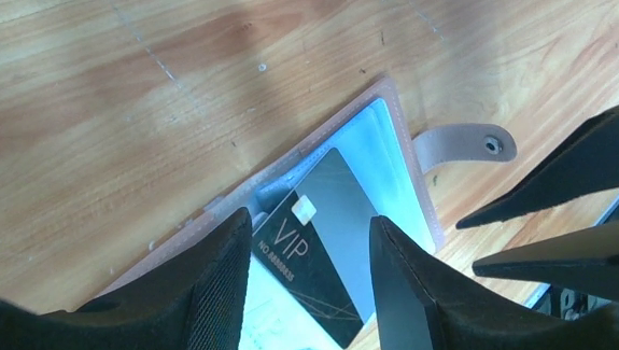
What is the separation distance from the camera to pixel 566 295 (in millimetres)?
390

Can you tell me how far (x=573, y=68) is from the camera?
12.91 inches

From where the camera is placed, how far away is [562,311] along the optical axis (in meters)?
0.392

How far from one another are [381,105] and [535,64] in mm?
150

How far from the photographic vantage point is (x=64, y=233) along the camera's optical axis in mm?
145

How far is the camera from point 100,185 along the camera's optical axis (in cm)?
14.9

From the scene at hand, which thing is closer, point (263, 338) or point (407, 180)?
point (263, 338)

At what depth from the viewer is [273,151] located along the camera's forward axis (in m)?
0.187

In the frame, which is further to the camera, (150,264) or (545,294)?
(545,294)

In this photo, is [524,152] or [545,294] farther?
[545,294]

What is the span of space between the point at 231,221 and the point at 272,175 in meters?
0.055

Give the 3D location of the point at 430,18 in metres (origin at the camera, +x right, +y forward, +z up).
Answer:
(0.059, 0.225, 0.077)

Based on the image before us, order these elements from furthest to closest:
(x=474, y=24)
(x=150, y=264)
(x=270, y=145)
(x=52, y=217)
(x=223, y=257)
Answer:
(x=474, y=24), (x=270, y=145), (x=150, y=264), (x=52, y=217), (x=223, y=257)

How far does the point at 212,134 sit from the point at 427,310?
11.4 centimetres

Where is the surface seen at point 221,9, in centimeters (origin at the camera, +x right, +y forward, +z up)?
(-3.1, 16.0, 5.7)

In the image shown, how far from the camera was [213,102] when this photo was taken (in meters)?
0.166

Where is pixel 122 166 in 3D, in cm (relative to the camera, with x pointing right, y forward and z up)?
(-6.1, 15.1, 0.3)

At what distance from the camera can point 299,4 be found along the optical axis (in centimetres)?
17.8

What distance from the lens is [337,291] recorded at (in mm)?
210

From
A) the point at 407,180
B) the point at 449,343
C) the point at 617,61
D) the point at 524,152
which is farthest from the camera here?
the point at 617,61

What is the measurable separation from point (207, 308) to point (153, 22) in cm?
10.0

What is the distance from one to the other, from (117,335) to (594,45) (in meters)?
0.392

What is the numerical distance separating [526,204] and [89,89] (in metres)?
0.156
